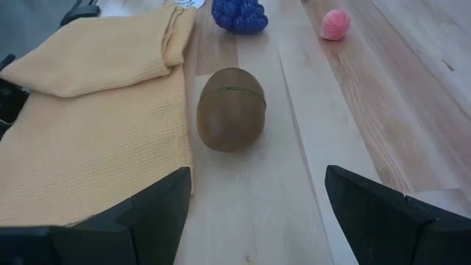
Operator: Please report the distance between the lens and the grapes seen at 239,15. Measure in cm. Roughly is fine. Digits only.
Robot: 25
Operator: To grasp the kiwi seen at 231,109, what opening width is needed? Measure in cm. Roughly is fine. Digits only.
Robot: 5
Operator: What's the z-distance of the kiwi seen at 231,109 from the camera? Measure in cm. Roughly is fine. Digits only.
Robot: 16
